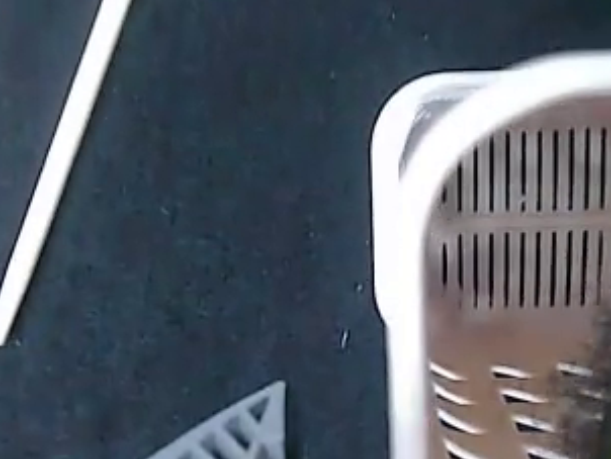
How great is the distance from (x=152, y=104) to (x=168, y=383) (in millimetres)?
74

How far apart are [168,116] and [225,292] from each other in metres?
0.048

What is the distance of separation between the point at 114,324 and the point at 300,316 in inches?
1.95

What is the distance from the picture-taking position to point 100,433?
25.2 cm

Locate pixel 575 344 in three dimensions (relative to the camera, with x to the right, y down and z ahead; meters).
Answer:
(0.070, 0.030, 0.233)

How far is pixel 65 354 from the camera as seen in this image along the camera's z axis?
24.8 centimetres

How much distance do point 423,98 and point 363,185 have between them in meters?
0.027

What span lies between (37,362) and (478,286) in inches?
4.71

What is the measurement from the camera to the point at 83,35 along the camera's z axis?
0.233 m

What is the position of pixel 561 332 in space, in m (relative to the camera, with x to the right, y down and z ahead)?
(0.066, 0.027, 0.235)

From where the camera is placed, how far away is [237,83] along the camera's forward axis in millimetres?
233

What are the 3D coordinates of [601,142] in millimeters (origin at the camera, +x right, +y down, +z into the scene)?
(74, -22, 227)

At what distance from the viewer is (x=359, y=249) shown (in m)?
0.238

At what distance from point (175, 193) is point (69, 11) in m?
0.051

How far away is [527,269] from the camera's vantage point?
23.5cm

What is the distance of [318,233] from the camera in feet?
0.781

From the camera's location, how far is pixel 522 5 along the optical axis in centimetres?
22.7

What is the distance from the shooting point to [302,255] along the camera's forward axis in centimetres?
24.0
